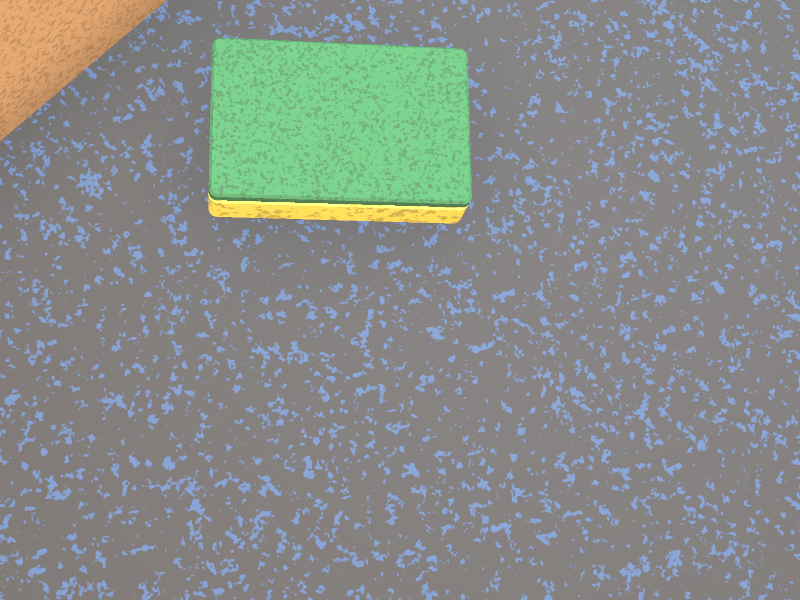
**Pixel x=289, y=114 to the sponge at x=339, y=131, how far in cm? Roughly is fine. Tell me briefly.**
distance from pixel x=289, y=114 to the sponge at x=339, y=131 is roughly 2 cm

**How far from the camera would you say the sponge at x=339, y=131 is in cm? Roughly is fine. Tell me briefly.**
The sponge at x=339, y=131 appears at a camera distance of 52 cm.

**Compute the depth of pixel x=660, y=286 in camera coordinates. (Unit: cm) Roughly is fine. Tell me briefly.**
Pixel x=660, y=286 appears at a camera distance of 55 cm.

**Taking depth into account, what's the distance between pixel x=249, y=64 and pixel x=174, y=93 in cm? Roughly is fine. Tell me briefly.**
The distance separating pixel x=249, y=64 and pixel x=174, y=93 is roughly 4 cm.

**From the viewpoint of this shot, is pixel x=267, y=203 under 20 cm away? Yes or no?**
No.

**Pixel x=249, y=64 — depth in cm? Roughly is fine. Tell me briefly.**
From the viewpoint of this photo, pixel x=249, y=64 is 53 cm away.

